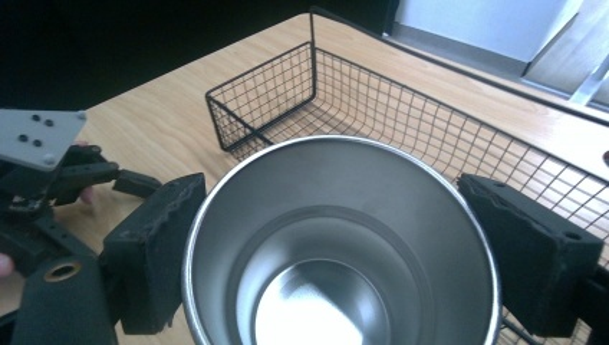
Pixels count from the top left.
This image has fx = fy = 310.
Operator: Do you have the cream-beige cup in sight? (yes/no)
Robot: no
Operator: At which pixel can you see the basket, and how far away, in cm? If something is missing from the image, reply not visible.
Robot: (266, 92), 43.5 centimetres
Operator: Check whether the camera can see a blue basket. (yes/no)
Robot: no
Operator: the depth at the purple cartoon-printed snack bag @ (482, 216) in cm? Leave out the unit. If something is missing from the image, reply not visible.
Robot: not visible
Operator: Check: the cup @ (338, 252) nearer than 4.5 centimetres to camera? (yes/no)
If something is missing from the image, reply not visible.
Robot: no
